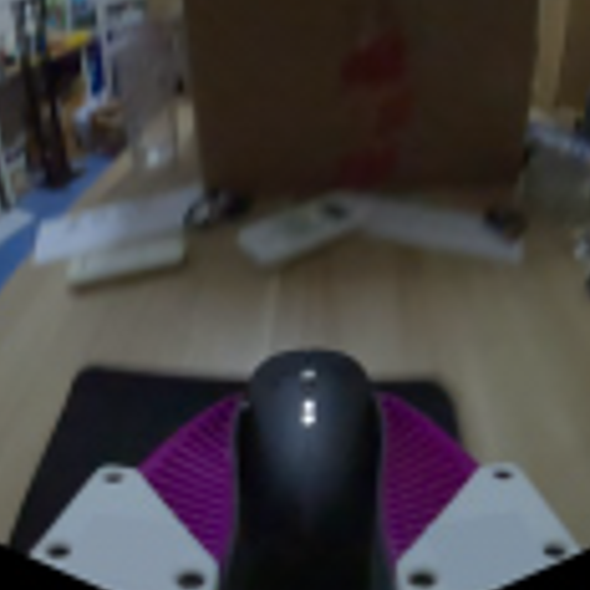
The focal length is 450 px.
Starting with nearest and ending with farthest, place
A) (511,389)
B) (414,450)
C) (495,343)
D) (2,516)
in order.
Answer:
(414,450), (2,516), (511,389), (495,343)

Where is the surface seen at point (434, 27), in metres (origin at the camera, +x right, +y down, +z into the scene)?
(0.148, -0.273, 0.386)

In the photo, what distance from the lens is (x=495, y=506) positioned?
8.7 cm

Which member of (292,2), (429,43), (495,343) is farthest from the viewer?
(429,43)

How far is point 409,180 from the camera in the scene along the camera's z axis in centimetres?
50.4

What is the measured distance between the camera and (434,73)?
1.376ft

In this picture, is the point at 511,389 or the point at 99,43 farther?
the point at 99,43

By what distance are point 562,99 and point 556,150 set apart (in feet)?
5.17

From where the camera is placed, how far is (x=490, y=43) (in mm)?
397

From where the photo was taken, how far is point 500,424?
0.847 feet

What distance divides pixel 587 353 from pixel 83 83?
3223 mm

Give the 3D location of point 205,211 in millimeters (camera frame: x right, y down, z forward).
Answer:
(-97, -90, 472)

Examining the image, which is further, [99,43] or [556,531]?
[99,43]

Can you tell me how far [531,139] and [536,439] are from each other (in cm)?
49.3

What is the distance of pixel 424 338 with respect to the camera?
325mm

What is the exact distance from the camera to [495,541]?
0.246ft

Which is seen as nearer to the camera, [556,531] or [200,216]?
[556,531]

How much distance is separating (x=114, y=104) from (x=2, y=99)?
0.79m

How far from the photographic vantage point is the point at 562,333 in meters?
0.32

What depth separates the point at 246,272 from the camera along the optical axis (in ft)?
1.31

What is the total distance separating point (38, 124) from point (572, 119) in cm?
276.5

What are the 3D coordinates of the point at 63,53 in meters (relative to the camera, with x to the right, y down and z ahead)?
(-1.488, -1.463, 2.223)

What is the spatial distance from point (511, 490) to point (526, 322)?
0.898ft
